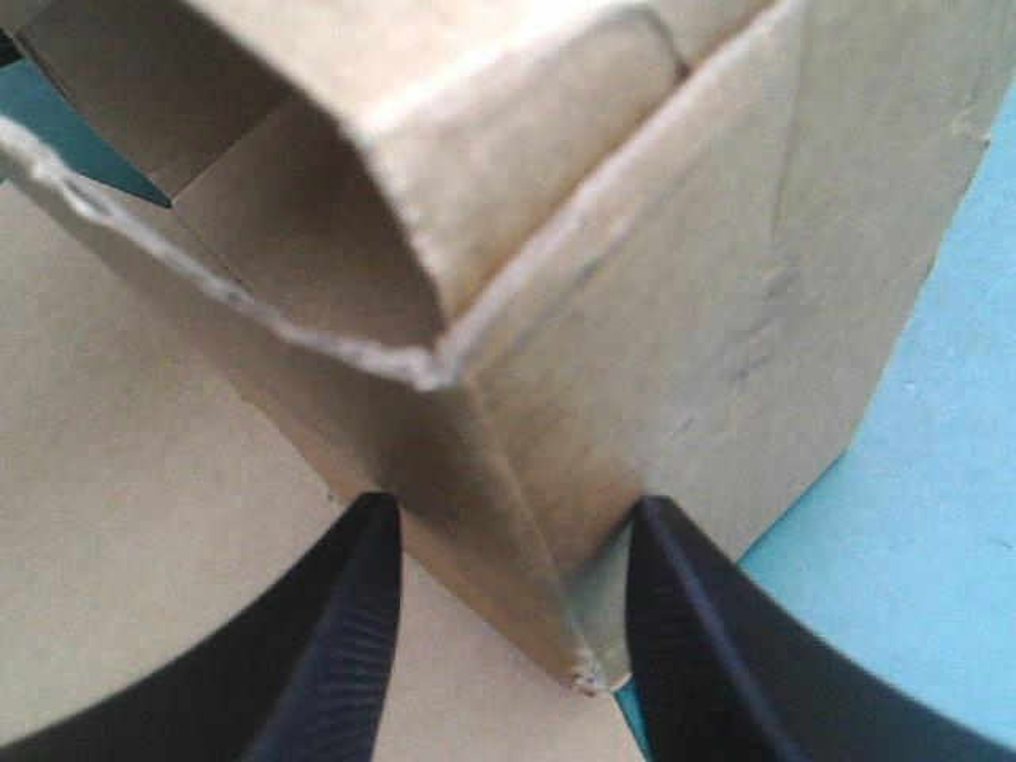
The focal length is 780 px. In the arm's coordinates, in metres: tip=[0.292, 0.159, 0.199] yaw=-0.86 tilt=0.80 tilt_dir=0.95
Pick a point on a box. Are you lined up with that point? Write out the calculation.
Box: pixel (731, 286)
Where the gripper would land if it went straight down: (515, 550)
Offset right in the image: about 0.034 m
Offset up in the image: about 0.025 m
Image right, in the arm's axes = (cos(yaw), sin(yaw)) = (cos(-0.86), sin(-0.86)) = (0.652, -0.758)
Image up, in the arm's axes = (-sin(yaw), cos(yaw)) = (0.758, 0.652)
Move = offset right * image right + offset up * image up = 0.034 * (0.652, -0.758) + 0.025 * (0.758, 0.652) = (0.041, -0.009) m
Goal = tip + move = (0.292, 0.159) + (0.041, -0.009) = (0.333, 0.150) m
Distance to move = sqrt(0.041^2 + (-0.009)^2) = 0.042 m
Lined up (within 0.02 m)? 0.042 >= 0.02, so no
